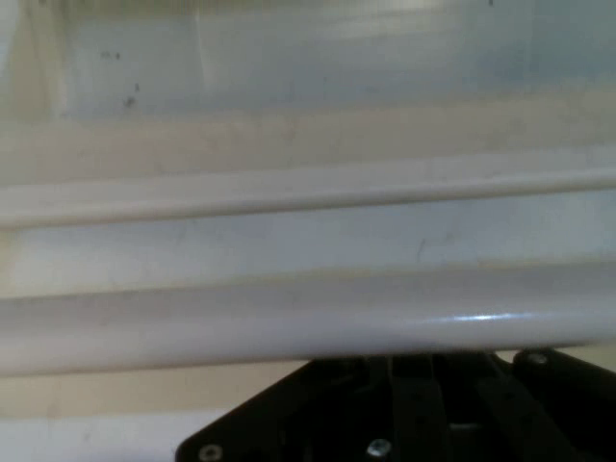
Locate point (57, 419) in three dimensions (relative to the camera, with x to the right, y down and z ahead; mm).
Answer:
(-110, 83, 258)

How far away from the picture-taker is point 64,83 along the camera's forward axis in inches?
12.20

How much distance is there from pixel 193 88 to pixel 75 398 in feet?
0.526

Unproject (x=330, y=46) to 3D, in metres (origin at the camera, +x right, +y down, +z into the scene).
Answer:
(0.011, -0.095, 0.303)

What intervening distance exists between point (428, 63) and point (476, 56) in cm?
2.6

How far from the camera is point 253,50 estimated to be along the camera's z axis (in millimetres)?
305

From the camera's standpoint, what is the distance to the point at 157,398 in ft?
0.847

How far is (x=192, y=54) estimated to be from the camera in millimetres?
307

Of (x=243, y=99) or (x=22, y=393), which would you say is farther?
(x=243, y=99)

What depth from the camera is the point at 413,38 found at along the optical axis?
11.84 inches

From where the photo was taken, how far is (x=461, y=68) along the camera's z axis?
29.9 cm

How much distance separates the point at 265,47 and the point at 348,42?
0.044 meters

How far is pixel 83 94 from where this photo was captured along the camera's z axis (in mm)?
308

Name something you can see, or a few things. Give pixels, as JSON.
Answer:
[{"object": "handle bar", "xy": [308, 321]}, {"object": "black linkage", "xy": [405, 420]}]

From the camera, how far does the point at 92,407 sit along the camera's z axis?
259 mm

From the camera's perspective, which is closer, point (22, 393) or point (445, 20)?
point (22, 393)
